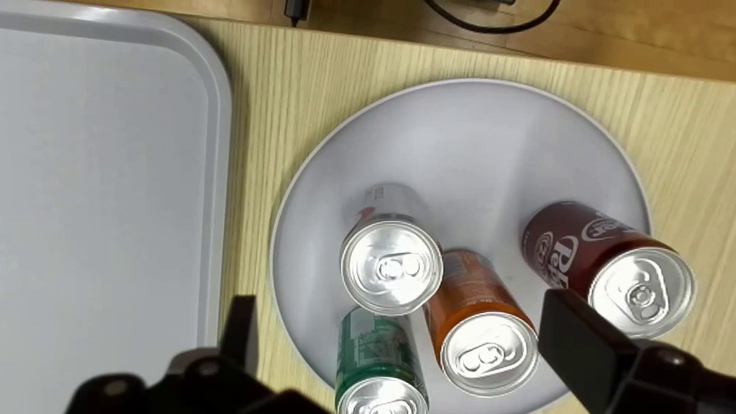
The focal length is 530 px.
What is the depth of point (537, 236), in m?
0.35
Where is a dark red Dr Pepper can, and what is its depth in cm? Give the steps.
Location: (570, 253)
Opposite edges: (532, 218), (686, 314)
Size in the image = sqrt((686 - 532)^2 + (314 - 218)^2) = 181 px
True size ≈ 11.1 cm
Distance from the camera = focal length * true size / size in the image = 530 * 11.1 / 181 = 32.5 cm
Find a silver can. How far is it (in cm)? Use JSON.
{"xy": [390, 267], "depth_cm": 28.6}
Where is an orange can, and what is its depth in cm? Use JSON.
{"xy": [472, 296], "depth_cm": 31.0}
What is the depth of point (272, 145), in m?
0.38
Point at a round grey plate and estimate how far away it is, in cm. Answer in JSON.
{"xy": [462, 138], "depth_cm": 35.8}
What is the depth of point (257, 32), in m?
0.35
